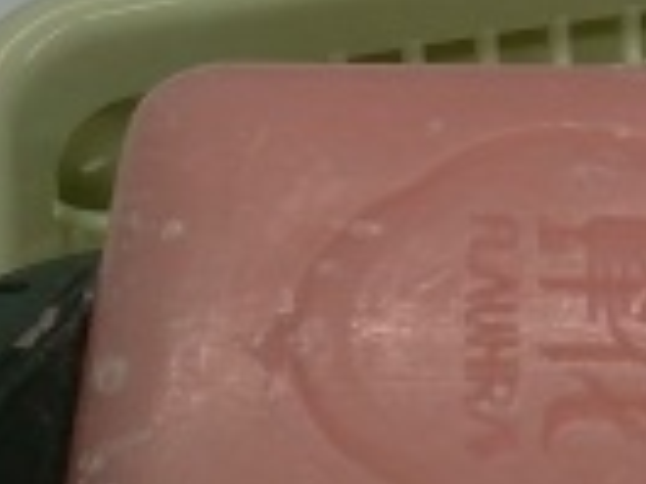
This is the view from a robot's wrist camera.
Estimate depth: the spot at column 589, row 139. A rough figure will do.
I'd say 7 cm.
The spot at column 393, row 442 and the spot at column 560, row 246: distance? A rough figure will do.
~2 cm
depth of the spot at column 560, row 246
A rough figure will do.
It's about 7 cm away.
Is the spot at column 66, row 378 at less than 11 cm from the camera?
Yes
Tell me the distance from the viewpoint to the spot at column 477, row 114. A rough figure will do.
The spot at column 477, row 114 sits about 8 cm away.
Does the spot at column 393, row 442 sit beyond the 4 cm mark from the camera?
Yes
